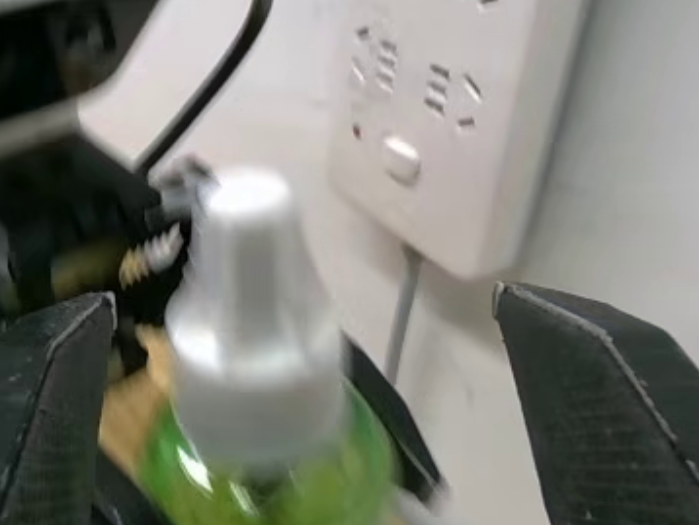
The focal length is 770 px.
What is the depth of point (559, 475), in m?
0.087
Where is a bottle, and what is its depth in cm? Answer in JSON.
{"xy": [270, 459], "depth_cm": 12.7}
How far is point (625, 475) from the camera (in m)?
0.072
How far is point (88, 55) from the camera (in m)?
0.144
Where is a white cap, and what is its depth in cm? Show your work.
Pixel: (252, 324)
Opposite edges: (166, 327), (331, 310)
Size in pixels = √((331 − 166)² + (327 − 310)²) = 166 px
Physical size ≈ 2.8 cm
Distance = focal length × physical size / size in pixels = 770 × 2.8 / 166 = 13.0 cm
